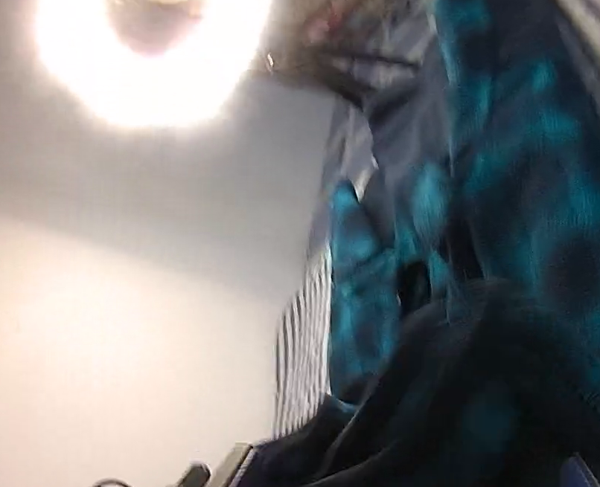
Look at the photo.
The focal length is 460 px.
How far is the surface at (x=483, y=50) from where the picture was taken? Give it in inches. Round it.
approx. 11 inches
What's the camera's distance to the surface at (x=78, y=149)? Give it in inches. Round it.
approx. 34 inches
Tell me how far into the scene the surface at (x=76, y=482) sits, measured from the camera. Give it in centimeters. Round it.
approx. 57 centimeters
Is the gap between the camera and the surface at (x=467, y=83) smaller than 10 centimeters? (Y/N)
N
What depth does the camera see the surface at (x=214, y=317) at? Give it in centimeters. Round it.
approx. 77 centimeters
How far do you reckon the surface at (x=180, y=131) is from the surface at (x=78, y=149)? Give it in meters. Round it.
approx. 0.22 meters
